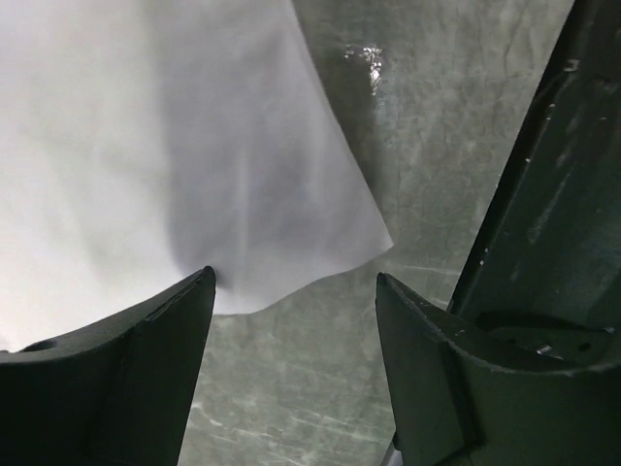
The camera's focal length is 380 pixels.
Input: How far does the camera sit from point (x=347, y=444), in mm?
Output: 235 mm
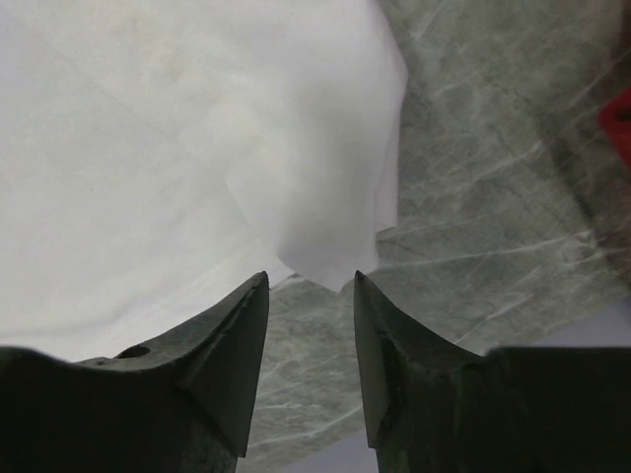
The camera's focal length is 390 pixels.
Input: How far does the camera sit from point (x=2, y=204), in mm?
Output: 153 mm
